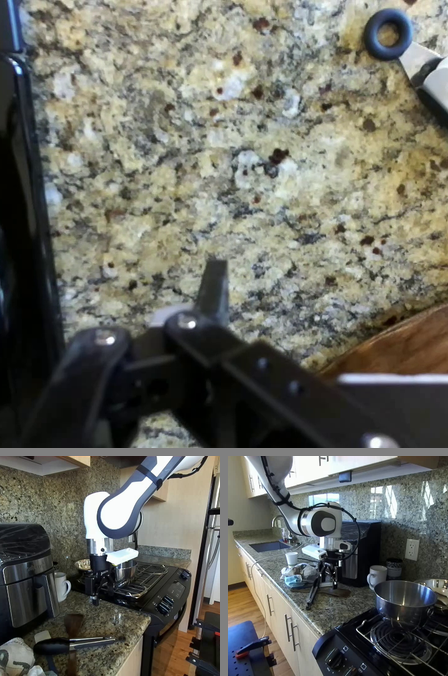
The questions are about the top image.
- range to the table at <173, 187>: 10.1 in.
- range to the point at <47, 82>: 9.8 in.
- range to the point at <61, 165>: 10.2 in.
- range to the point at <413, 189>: 9.6 in.
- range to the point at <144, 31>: 9.3 in.
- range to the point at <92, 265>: 10.7 in.
